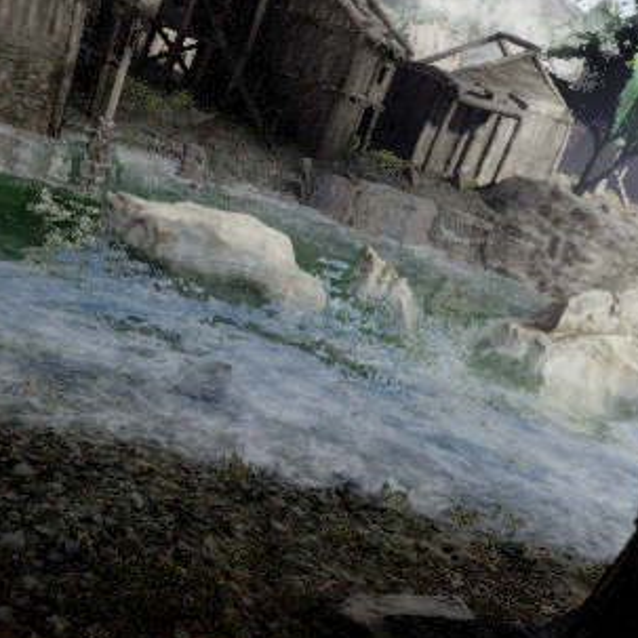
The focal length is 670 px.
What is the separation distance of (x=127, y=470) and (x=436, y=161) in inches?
1530

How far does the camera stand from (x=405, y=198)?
35431 millimetres

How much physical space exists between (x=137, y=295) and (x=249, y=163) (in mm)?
17862

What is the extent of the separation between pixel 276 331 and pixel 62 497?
11102 millimetres

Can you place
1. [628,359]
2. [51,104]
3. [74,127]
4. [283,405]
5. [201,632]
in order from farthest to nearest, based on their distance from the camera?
[74,127] > [51,104] > [628,359] > [283,405] > [201,632]

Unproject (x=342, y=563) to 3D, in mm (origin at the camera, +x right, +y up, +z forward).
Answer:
(199, -2569, 7408)

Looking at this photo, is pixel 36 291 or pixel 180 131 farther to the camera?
pixel 180 131

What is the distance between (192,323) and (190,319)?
7.4 inches

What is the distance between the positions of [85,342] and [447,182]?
31788mm

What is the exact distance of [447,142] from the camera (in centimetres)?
4332

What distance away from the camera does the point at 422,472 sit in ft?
37.3

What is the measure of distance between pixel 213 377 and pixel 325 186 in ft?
76.2

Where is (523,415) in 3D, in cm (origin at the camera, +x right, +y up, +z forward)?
(503, -244, 1878)

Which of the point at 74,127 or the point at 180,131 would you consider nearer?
the point at 74,127

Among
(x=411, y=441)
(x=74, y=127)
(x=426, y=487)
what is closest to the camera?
(x=426, y=487)

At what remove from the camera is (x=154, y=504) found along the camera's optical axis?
717 centimetres

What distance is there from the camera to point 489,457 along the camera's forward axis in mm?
14427

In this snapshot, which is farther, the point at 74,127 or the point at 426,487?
the point at 74,127

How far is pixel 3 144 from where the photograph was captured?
2119cm

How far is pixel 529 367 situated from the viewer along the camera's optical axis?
1973 cm

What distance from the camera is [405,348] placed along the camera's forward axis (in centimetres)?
2015

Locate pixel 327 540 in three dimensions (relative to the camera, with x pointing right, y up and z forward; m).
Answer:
(0.05, -2.47, 7.84)

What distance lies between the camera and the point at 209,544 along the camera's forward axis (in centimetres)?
676
